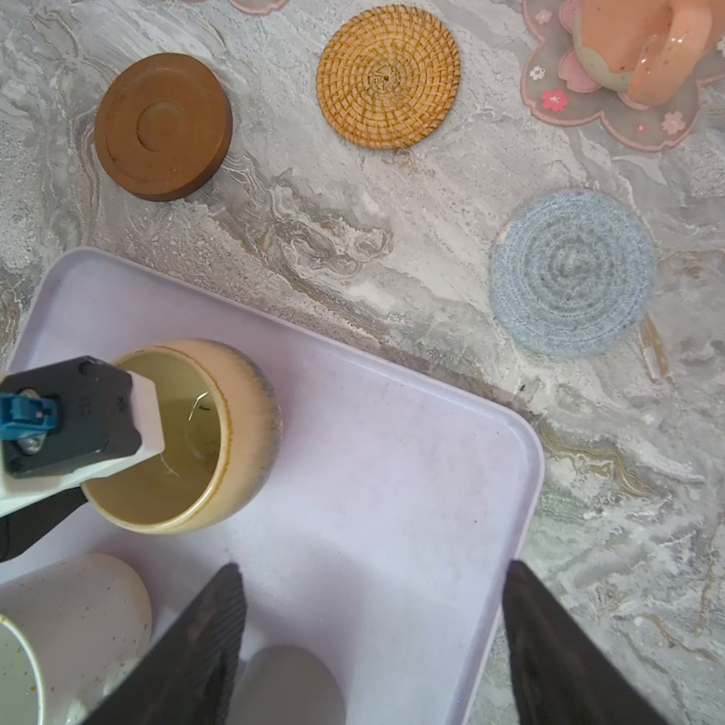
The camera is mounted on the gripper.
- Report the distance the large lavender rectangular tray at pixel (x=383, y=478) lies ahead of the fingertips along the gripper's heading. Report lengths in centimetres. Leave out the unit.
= 14.9
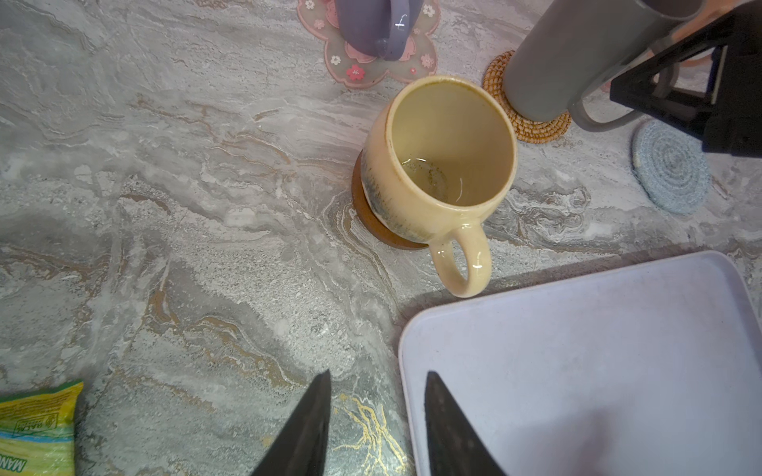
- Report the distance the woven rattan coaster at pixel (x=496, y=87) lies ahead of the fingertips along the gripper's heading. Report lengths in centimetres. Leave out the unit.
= 26.6
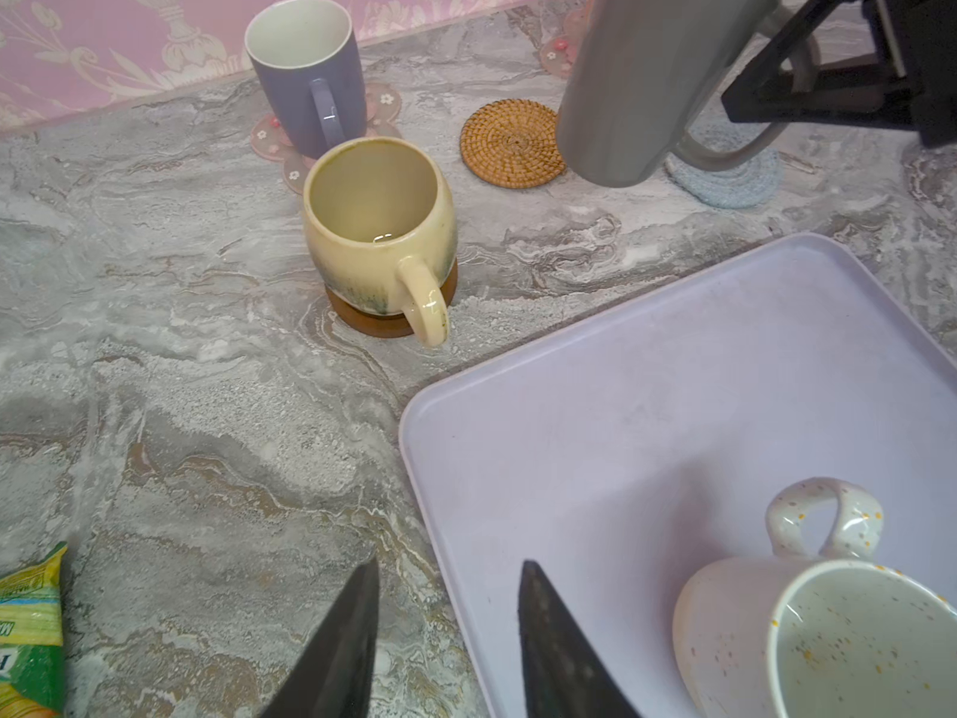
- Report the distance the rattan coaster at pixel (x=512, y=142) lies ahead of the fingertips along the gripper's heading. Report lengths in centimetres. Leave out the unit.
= 36.7
